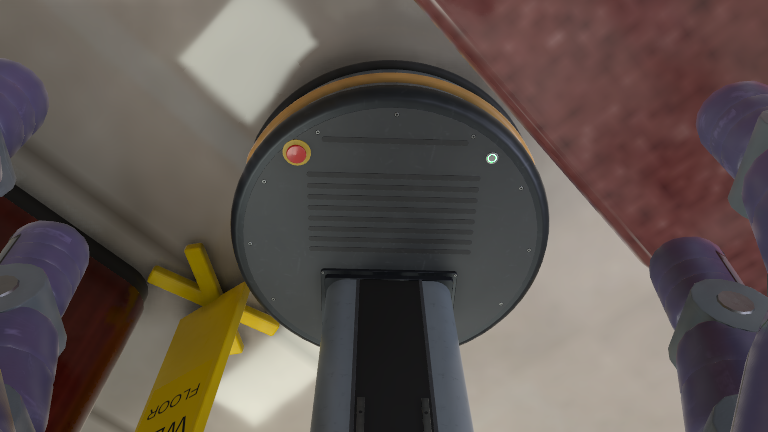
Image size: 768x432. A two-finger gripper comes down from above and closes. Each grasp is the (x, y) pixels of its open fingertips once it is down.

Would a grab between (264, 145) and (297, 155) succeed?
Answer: No

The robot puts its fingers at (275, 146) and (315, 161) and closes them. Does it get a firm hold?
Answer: Yes

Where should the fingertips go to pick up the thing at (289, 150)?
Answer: [[280, 147], [312, 157]]

